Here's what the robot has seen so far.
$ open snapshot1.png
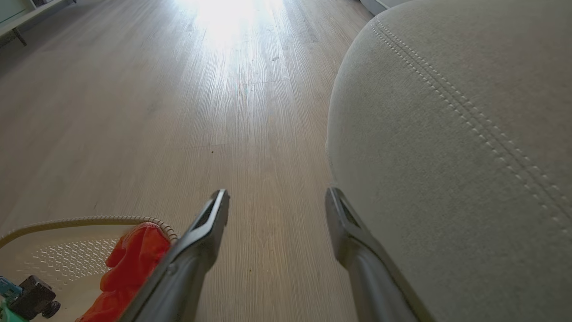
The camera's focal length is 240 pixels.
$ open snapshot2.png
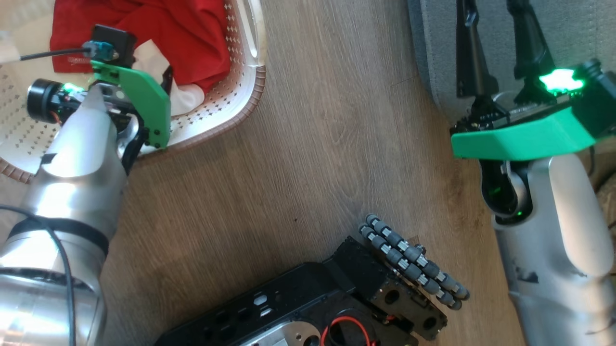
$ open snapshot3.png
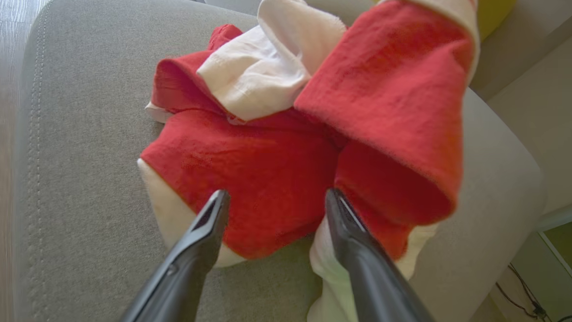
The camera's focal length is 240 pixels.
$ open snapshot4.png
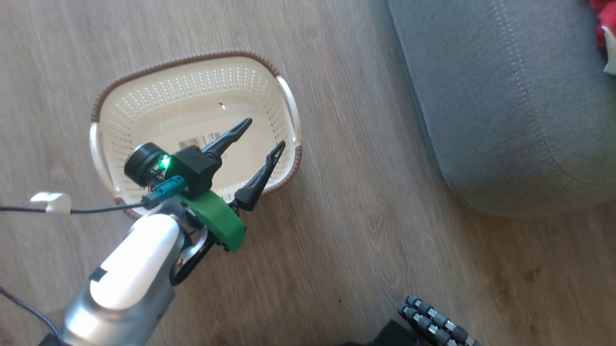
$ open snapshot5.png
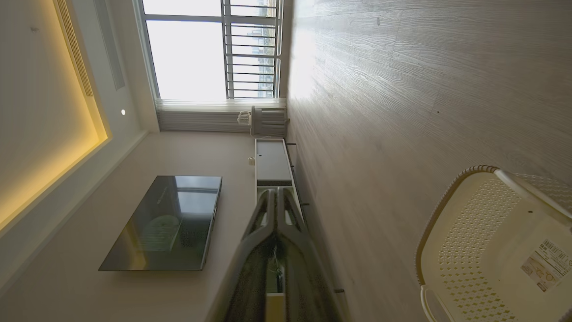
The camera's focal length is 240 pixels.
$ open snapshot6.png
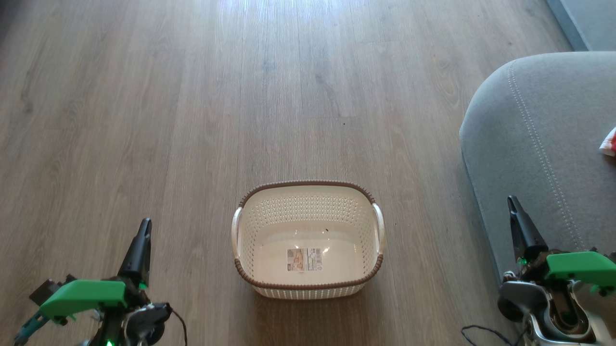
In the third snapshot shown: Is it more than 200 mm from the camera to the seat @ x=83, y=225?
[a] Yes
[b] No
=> [b] No
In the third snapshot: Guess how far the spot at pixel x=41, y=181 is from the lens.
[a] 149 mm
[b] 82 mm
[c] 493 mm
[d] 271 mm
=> [a] 149 mm
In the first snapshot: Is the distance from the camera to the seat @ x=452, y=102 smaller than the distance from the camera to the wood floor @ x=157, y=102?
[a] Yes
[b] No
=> [a] Yes
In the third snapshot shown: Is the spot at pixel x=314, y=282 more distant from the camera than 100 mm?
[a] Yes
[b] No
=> [a] Yes
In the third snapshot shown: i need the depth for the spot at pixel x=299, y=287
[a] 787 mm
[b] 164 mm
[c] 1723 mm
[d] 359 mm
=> [b] 164 mm
